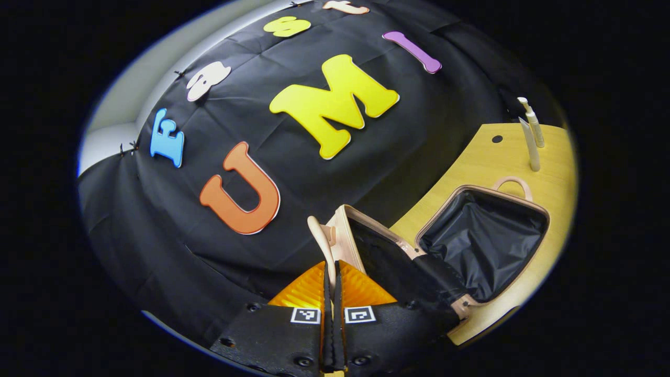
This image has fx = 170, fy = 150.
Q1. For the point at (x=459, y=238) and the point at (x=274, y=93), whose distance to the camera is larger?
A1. The point at (x=274, y=93)

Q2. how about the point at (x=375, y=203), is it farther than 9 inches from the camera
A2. Yes

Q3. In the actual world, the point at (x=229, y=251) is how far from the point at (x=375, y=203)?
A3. 23.4 inches

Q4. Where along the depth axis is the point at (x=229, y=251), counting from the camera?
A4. 20.3 inches

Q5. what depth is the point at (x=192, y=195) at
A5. 18.7 inches

